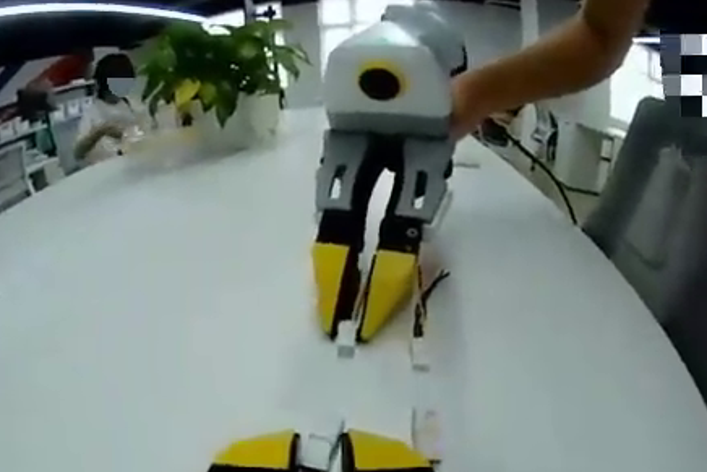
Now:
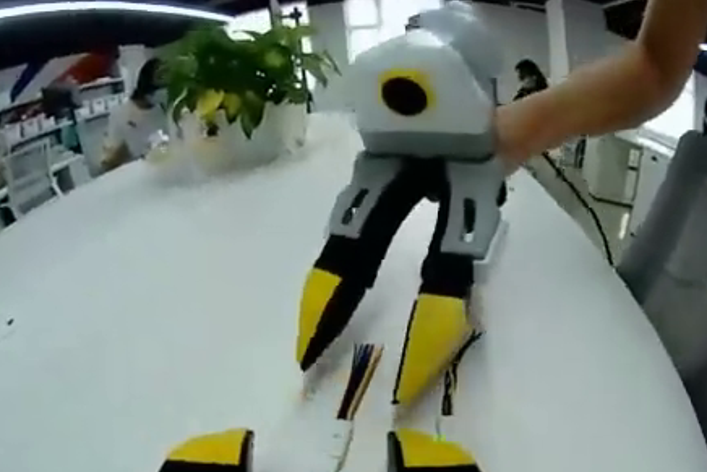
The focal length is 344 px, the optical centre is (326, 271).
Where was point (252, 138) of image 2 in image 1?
[225, 127]
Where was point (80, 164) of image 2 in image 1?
[55, 166]
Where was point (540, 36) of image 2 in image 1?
[515, 32]
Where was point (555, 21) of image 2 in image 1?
[529, 17]
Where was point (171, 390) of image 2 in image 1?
[150, 338]
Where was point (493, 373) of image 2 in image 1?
[462, 311]
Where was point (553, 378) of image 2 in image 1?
[522, 316]
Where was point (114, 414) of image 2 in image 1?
[95, 365]
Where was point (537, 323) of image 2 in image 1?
[503, 272]
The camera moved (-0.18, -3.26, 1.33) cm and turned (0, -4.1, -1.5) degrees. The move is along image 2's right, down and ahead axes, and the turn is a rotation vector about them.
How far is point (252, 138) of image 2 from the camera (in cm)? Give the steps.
Match in image 1: (225, 127)
Lens distortion: too large to triangulate
Depth by eye ≈ 63.3 cm
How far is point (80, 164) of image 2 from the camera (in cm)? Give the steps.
Match in image 1: (55, 166)
Lens distortion: too large to triangulate
Depth by eye ≈ 241.5 cm
